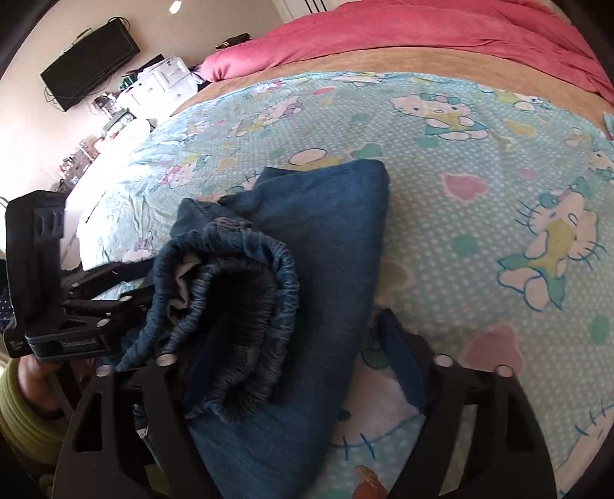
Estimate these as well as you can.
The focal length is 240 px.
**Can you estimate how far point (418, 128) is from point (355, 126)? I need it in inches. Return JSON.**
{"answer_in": 2.6}

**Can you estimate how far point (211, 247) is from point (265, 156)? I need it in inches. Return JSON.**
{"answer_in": 6.9}

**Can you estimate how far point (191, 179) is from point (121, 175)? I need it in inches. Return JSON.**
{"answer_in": 20.2}

